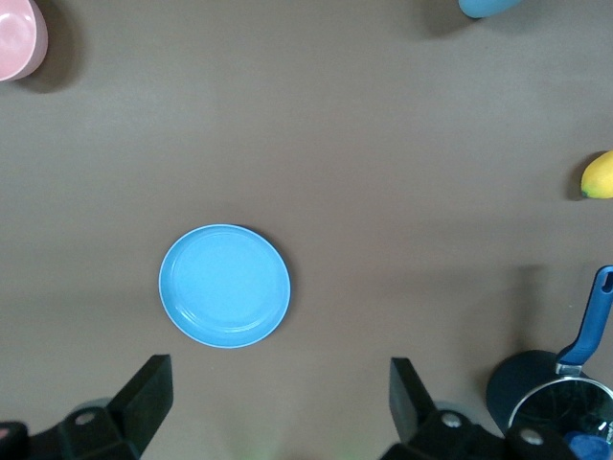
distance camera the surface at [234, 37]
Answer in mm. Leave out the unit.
500
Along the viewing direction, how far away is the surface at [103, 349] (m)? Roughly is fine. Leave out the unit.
0.61
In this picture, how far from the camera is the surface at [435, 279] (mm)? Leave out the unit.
576
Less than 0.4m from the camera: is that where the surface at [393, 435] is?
no
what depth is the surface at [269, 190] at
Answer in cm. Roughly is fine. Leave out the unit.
55
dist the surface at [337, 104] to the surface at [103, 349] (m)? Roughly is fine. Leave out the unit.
0.54
